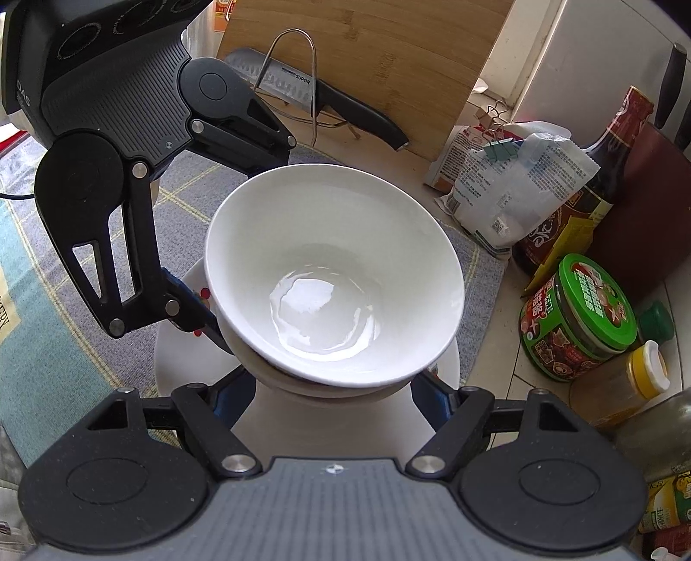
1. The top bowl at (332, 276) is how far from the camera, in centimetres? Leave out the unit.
15.7
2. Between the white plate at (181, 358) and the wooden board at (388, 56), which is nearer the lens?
white plate
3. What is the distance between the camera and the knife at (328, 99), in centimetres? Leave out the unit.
31.8
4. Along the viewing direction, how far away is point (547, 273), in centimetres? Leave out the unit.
26.9
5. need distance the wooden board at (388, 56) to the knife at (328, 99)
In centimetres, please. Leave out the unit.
8.7
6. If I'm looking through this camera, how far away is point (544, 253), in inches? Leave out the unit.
11.5
